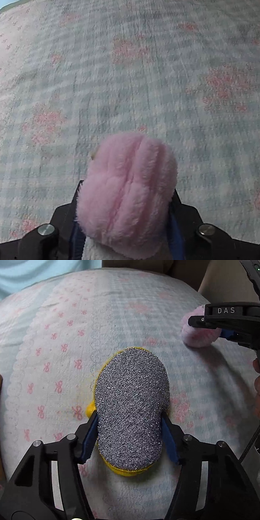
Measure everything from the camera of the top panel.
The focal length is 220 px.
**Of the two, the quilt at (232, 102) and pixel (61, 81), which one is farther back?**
pixel (61, 81)

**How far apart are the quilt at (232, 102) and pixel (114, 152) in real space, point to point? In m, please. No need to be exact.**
0.12

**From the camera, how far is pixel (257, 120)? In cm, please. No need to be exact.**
15

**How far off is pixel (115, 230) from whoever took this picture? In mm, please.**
83

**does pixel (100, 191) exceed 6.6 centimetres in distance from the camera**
yes

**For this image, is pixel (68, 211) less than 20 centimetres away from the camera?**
yes

